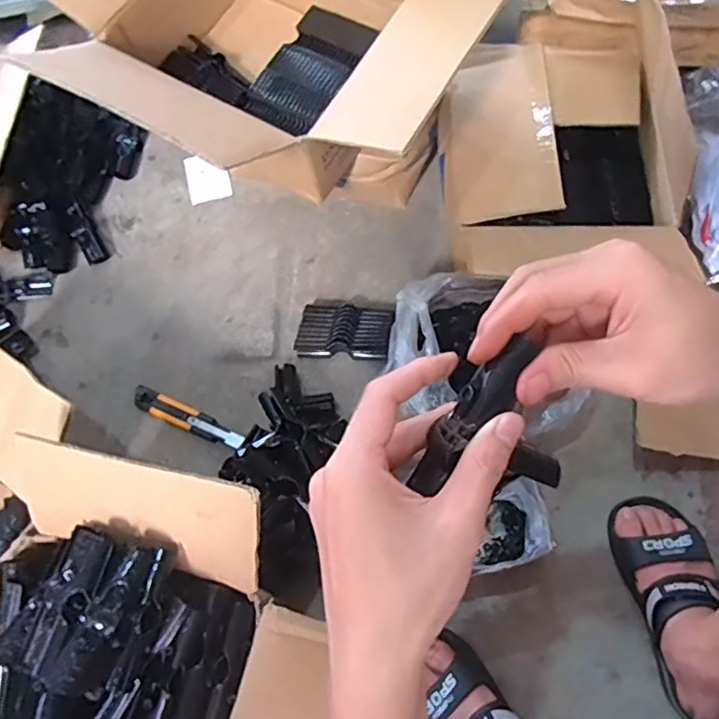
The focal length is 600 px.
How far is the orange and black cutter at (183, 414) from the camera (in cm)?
84.7
